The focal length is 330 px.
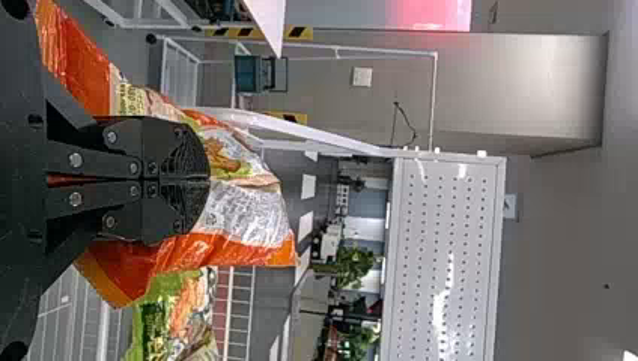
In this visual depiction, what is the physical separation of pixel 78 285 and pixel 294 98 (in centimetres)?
181.7

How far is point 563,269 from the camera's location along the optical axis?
224.2 centimetres

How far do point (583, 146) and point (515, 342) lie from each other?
1.735 m

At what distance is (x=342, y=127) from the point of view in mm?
2221

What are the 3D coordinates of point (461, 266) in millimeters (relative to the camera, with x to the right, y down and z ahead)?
(250, 155, 571)

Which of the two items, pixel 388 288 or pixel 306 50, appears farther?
pixel 306 50

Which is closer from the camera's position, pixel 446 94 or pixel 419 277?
pixel 419 277

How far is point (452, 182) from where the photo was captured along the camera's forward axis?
22.59 inches

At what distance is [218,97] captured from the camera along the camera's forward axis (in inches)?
86.50

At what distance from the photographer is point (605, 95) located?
1998mm

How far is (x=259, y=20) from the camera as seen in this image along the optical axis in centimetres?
115.7

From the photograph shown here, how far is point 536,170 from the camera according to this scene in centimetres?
269.3

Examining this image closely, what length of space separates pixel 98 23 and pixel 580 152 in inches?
114.21

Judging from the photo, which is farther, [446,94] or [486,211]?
[446,94]

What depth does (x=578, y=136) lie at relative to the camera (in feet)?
6.607

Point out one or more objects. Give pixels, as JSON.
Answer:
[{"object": "orange snack bag", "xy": [252, 215]}]

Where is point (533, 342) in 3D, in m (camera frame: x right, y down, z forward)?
(1.670, 1.273, 2.514)

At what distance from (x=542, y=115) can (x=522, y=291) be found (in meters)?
1.538
